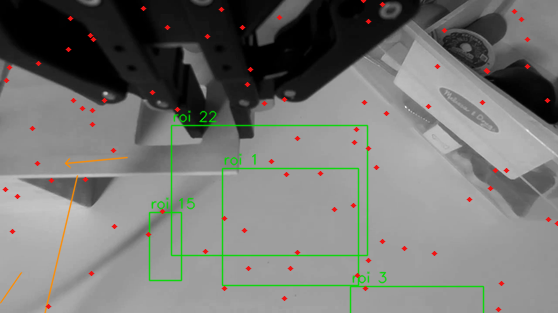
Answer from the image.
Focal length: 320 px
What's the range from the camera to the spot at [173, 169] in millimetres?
154 millimetres

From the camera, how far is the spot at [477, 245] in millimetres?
292 millimetres

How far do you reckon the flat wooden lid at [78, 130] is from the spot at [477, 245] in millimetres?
326 millimetres

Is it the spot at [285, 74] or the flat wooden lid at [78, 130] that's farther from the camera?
the flat wooden lid at [78, 130]

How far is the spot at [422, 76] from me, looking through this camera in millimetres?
274 millimetres

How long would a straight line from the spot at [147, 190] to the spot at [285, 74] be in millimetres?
221 millimetres

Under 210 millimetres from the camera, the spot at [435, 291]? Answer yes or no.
no

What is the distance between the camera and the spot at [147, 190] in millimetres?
289 millimetres

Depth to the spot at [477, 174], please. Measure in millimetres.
298 millimetres

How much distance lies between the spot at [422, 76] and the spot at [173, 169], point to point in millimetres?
226 millimetres

